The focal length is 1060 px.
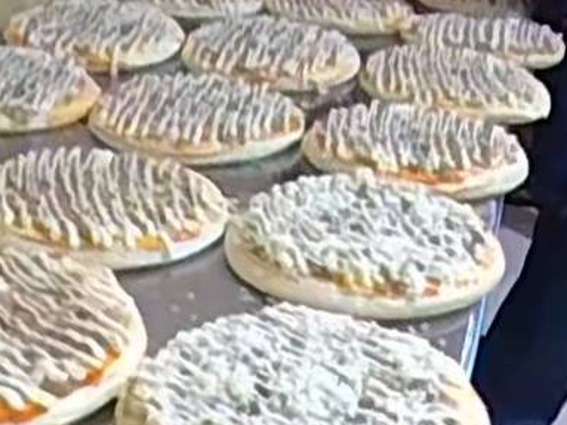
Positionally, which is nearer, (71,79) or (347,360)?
(347,360)

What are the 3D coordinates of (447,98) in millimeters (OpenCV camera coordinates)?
(167, -116, 1076)

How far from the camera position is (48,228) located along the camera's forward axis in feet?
2.460

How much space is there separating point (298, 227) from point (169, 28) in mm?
512

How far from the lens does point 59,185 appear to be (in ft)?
2.705

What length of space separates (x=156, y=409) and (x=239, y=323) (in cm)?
10.0

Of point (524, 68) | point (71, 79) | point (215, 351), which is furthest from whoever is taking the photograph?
point (524, 68)

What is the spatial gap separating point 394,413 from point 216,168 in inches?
16.29

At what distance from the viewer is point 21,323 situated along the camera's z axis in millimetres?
643

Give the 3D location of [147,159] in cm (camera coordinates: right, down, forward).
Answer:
(-11.7, -4.6, 91.0)

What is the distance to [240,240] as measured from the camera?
0.770 metres

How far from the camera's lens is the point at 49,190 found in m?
0.818

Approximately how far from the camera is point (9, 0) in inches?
47.44

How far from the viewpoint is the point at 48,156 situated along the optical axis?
873 millimetres

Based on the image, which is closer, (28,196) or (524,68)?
(28,196)

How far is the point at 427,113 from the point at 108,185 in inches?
14.04

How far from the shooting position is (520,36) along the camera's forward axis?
1303 mm

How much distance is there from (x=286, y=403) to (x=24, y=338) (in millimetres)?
166

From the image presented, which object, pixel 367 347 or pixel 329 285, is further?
pixel 329 285

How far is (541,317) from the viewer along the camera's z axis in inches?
62.74

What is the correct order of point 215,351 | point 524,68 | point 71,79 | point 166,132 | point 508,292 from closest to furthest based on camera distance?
point 215,351 → point 166,132 → point 71,79 → point 524,68 → point 508,292

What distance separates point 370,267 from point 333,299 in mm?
34

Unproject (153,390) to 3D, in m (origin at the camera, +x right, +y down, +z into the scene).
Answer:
(-0.071, 0.096, 0.576)
